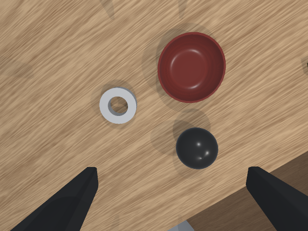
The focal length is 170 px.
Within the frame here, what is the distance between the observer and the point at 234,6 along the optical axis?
0.252 metres

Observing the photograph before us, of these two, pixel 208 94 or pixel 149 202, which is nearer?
pixel 208 94

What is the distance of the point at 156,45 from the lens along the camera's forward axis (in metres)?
0.264

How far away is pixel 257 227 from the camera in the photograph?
1.578m

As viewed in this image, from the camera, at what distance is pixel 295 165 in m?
1.413

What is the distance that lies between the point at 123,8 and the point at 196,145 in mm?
229

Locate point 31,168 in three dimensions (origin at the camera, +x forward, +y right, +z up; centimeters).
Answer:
(31.6, -23.0, -10.0)

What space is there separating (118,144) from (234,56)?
0.246 meters

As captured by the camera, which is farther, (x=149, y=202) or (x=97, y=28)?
(x=149, y=202)

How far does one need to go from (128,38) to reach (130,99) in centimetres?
9.5

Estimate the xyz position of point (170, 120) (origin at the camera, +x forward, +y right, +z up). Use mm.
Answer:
(296, 29, -9)

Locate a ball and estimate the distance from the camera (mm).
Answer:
(196, 148), 242 mm

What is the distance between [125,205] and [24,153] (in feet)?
0.703

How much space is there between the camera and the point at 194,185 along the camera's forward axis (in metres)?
0.332

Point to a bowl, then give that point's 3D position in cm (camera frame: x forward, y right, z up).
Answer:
(191, 67), at (27.0, 6.1, 7.7)

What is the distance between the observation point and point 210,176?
32.8 cm

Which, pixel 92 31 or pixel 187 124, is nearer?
pixel 92 31

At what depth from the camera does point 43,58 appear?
0.872ft

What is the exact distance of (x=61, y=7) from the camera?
0.248m
